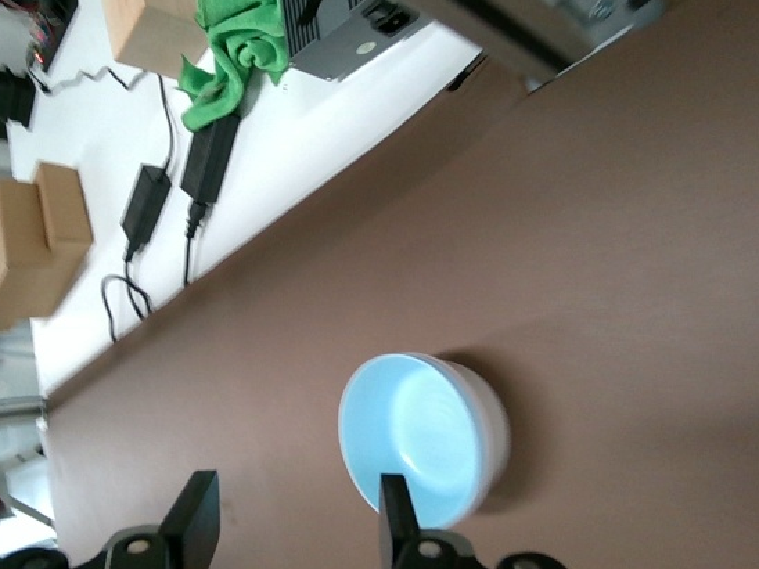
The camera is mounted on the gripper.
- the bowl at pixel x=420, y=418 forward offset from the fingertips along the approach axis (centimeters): 24
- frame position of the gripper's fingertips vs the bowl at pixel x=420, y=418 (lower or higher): lower
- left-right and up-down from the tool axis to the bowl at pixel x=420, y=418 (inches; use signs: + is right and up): [+3, -2]
